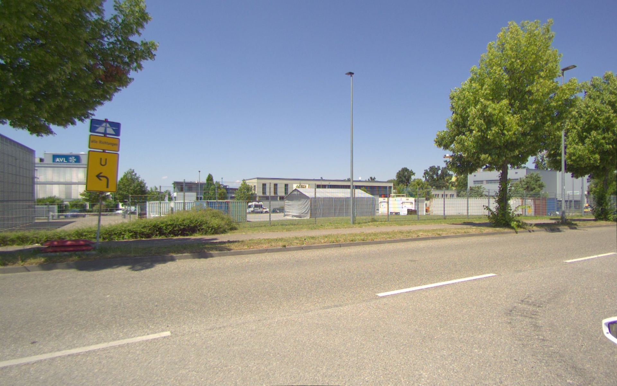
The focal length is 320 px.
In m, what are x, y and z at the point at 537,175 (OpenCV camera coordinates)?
(47.95, -3.99, 67.00)

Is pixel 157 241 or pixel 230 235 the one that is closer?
pixel 157 241

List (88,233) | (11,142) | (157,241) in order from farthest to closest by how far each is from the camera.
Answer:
(11,142) → (88,233) → (157,241)

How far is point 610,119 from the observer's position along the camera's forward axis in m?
18.1

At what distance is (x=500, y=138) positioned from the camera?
43.8 feet

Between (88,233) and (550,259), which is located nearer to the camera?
(550,259)

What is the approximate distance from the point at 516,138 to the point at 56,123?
16262mm

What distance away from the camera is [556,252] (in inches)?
337

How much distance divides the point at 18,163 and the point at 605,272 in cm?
4923

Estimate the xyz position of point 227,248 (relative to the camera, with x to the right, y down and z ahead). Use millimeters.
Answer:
(-1991, 1215, 7501)

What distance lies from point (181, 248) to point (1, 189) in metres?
36.7

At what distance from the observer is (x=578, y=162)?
1885 cm

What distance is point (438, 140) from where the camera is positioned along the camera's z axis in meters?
16.1

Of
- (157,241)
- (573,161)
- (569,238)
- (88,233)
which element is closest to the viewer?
(157,241)

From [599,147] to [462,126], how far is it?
1051 centimetres

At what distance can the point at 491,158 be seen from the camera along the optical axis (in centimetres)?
1352

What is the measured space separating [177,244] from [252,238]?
1.96 metres

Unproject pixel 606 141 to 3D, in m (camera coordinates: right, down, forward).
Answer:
(17.20, -3.02, 18.41)

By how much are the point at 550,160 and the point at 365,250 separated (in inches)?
813

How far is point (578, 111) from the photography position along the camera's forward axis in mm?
19405

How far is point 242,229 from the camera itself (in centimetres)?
1250

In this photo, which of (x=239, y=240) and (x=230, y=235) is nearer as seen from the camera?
(x=239, y=240)

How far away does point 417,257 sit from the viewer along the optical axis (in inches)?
292
